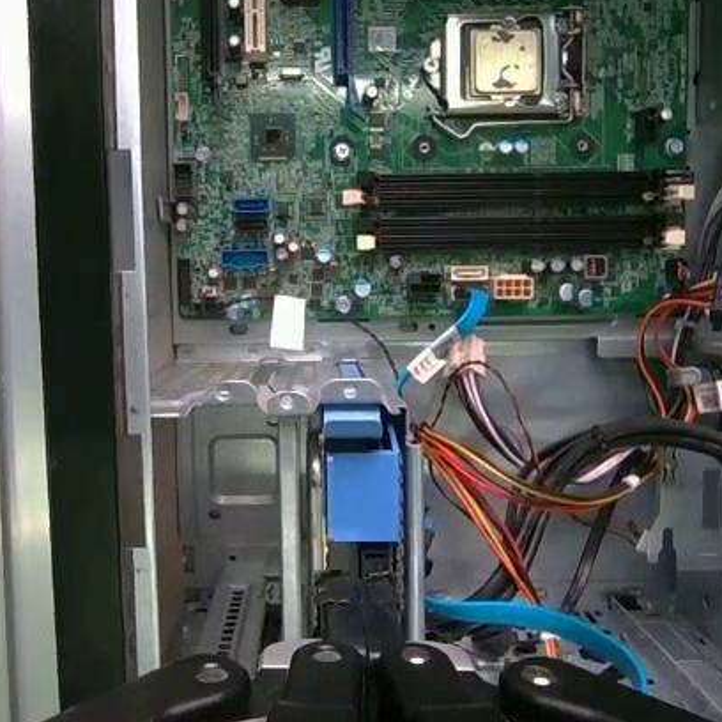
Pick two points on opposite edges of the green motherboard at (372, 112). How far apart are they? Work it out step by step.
Actual span ≈ 24.4 cm
Edge pixels: (174, 112), (687, 112)
Apparent span = 687 - 174 = 513 px
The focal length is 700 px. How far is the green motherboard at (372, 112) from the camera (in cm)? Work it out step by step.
Distance from the camera = focal length · actual span / apparent span = 700 · 24.4 / 513 = 33.3 cm
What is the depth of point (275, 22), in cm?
33.0
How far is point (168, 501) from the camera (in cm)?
33.5
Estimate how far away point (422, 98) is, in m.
0.33
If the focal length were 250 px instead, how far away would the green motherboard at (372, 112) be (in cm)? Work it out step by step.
Distance from the camera = focal length · actual span / apparent span = 250 · 24.4 / 513 = 11.9 cm
